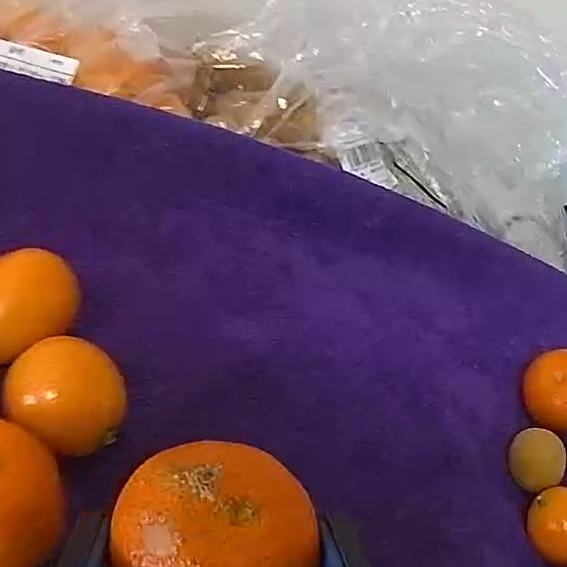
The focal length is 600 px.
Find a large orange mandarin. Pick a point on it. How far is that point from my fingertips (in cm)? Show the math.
Where the fingertips would meet: pixel (211, 531), depth ≈ 13.1 cm
Large orange mandarin: pixel (214, 541), depth ≈ 9.7 cm
Ahead = object depth - fingertip depth = 9.7 - 13.1 = -3.4 cm
Right of the fingertips ≈ 0.1 cm
Down from the fingertips ≈ -0.7 cm
Total distance = sqrt(ahead^2 + right^2 + down^2) = sqrt((-3.4)^2 + 0.1^2 + (-0.7)^2) = 3.5 cm
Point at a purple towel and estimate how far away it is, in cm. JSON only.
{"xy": [273, 323], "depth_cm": 22.9}
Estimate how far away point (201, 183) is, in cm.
24.1
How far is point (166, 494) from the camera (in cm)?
10.3
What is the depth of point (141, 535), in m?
0.099
